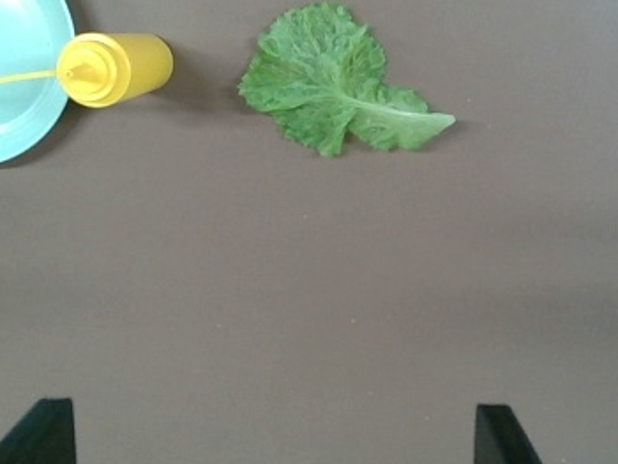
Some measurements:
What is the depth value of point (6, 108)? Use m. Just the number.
0.579

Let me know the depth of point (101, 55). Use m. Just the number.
0.424

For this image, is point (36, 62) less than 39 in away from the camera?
yes

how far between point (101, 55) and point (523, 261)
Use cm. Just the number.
39.3

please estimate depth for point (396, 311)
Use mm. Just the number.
623

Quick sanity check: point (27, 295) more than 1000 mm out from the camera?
no

